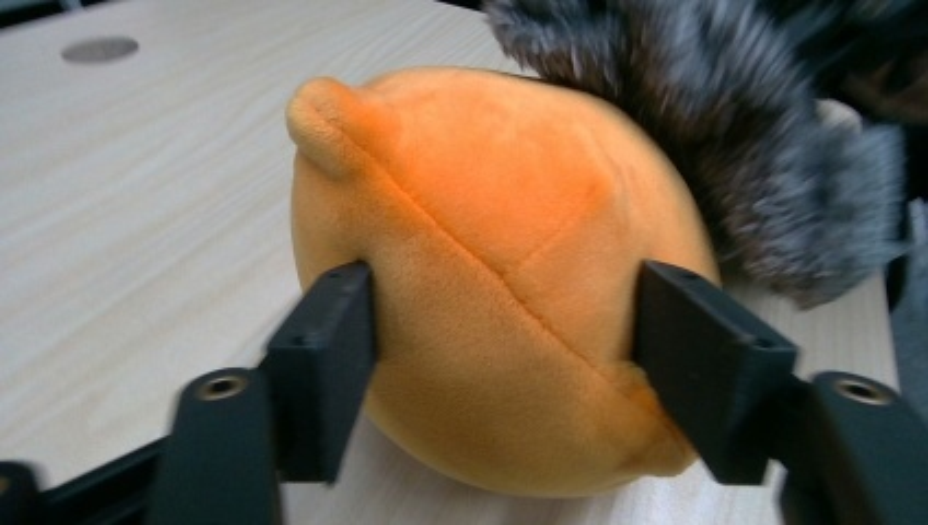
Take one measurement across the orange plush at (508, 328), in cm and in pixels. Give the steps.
Actual span ≈ 8.6 cm
Edge pixels: (495, 73), (517, 493)
Span in the image = √((517 − 495)² + (493 − 73)²) = 421 px
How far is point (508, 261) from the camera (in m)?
0.085
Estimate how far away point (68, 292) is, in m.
0.196
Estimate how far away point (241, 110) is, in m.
0.304
